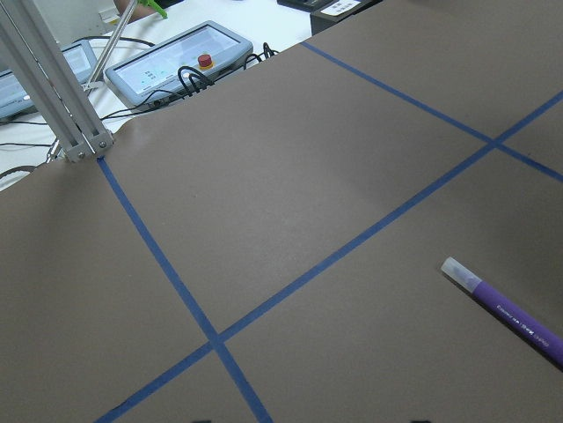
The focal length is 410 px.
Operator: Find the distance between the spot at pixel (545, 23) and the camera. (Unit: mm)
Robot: 665
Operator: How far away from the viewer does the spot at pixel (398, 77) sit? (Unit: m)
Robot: 0.624
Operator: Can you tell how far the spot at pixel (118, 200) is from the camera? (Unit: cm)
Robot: 53.4
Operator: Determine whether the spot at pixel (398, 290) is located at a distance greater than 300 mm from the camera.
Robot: yes
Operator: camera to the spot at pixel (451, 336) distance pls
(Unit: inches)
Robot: 14.0
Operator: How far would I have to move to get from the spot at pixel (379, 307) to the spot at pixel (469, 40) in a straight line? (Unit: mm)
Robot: 510
